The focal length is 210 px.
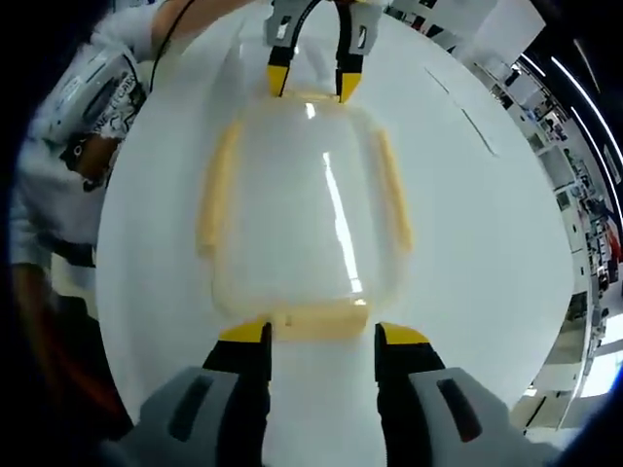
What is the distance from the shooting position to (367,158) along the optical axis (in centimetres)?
17.4

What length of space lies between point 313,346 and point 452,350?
124 mm

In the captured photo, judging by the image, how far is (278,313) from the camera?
12.0 cm

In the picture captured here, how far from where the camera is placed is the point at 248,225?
0.133 m

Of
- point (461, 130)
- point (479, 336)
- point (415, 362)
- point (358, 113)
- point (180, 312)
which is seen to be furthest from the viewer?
point (461, 130)

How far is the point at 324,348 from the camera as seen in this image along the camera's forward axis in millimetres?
119

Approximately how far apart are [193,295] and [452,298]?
0.202 meters

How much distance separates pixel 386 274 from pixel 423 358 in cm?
7.9

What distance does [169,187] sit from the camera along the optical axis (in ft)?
0.418

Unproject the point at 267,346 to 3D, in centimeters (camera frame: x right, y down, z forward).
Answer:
(-2.6, 5.1, 8.2)

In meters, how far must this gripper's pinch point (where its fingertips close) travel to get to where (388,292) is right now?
0.040

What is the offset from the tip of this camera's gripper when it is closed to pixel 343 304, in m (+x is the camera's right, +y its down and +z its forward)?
(0.001, -0.011, 0.003)

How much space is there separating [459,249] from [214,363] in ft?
0.684

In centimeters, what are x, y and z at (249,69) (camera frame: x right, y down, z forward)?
(-9.9, -22.2, 19.2)

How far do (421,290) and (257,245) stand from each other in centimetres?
12.6

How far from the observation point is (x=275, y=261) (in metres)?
0.130

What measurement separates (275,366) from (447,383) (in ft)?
0.328

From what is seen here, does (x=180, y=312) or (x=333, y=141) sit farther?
(x=333, y=141)

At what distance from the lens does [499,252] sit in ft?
0.606

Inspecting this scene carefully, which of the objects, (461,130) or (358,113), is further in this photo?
(461,130)

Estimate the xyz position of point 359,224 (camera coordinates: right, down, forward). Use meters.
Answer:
(0.026, -0.009, 0.151)

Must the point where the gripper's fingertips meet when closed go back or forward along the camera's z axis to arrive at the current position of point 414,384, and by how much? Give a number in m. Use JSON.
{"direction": "back", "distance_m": 0.076}

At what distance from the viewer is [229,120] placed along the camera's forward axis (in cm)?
15.8

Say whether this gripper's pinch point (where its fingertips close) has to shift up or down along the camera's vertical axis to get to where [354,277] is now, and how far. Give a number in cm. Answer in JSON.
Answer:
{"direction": "up", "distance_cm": 2.7}

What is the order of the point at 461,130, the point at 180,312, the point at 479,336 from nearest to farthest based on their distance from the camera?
the point at 180,312 < the point at 479,336 < the point at 461,130

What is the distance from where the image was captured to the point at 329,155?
0.166 metres

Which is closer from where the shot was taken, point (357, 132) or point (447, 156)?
point (357, 132)
